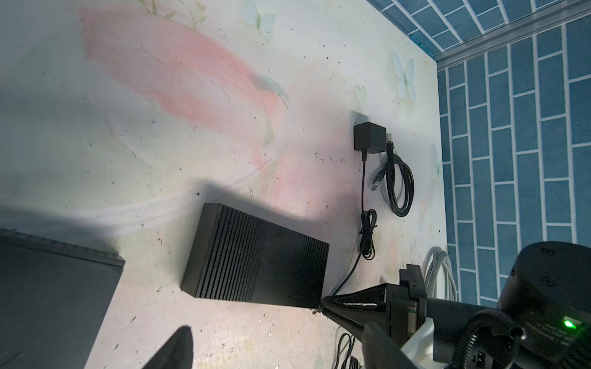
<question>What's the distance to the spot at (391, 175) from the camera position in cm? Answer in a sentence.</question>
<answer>Its depth is about 41.5 centimeters.</answer>
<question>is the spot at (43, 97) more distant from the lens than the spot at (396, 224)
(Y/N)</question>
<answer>N</answer>
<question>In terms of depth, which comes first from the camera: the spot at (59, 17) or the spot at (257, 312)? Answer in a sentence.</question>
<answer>The spot at (59, 17) is nearer.</answer>
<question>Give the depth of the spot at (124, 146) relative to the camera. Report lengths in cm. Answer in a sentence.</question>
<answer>It's roughly 15.7 centimeters from the lens.</answer>
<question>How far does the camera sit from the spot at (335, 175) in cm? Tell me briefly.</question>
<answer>Somewhere near 32.7 centimeters.</answer>
